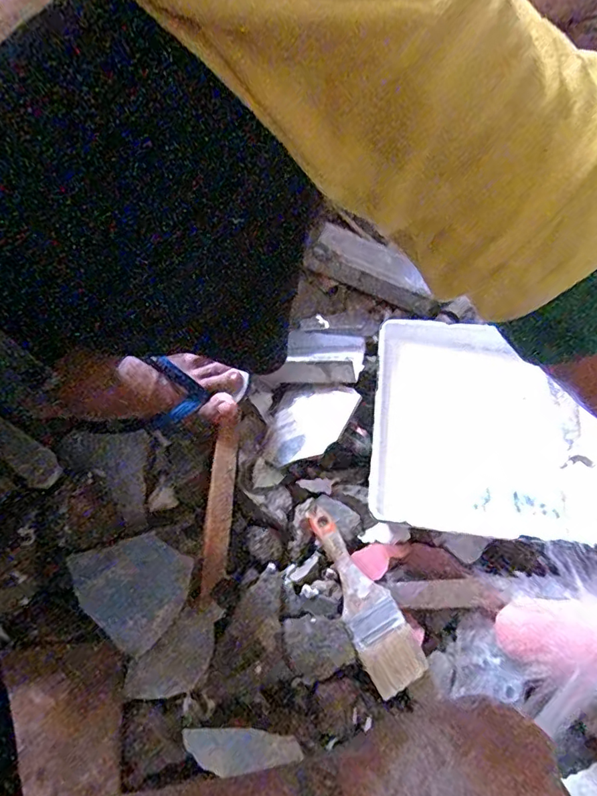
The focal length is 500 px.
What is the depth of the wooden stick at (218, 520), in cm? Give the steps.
Edges: (229, 420), (209, 599)
Actual size across the view ≈ 19.6 cm
Size in the image = √((229 - 209)² + (599 - 420)²) = 180 px
Depth = focal length · actual size / size in the image = 500 · 19.6 / 180 = 54.4 cm
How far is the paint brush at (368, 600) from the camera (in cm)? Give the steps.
Edges: (309, 511), (410, 685)
Actual size across the view ≈ 21.5 cm
Size in the image = √((410 - 309)² + (685 - 511)²) = 201 px
Depth = focal length · actual size / size in the image = 500 · 21.5 / 201 = 53.5 cm
